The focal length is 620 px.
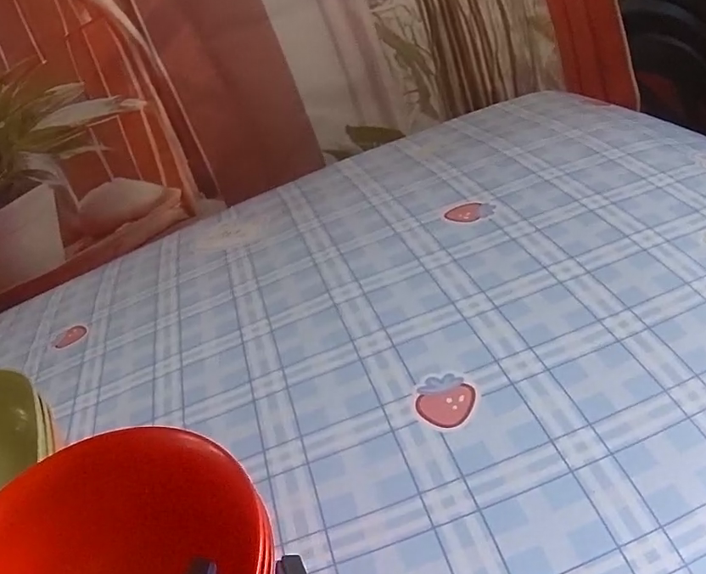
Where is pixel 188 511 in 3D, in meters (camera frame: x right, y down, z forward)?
(-0.044, 0.060, 0.159)

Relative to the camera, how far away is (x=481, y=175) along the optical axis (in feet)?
1.42

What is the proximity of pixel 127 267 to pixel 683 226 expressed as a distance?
401 millimetres

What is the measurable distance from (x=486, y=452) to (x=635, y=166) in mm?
260

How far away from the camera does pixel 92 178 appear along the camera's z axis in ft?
1.97

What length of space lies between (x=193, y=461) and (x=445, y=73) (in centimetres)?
58.8

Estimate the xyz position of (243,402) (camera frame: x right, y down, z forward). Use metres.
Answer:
(-0.052, 0.054, 0.293)

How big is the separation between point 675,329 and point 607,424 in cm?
6.7

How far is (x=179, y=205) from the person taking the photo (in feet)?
2.12

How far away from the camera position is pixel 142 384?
0.33 meters

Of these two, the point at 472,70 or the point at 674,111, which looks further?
the point at 674,111

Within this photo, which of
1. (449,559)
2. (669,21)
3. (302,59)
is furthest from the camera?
(669,21)

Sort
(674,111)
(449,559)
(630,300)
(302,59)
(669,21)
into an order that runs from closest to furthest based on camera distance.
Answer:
(449,559), (630,300), (302,59), (669,21), (674,111)

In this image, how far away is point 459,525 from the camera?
20.5 centimetres

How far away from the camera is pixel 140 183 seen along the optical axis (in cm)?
62.2

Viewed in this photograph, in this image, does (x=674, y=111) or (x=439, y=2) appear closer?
(x=439, y=2)

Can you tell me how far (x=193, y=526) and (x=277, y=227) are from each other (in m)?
0.31

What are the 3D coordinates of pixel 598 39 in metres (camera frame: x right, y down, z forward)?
(0.294, -0.300, 0.671)

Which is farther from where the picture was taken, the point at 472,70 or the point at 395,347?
the point at 472,70

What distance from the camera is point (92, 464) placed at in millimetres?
172

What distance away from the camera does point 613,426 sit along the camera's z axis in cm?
22.3

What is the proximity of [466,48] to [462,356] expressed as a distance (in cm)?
47.7

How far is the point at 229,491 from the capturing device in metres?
0.15
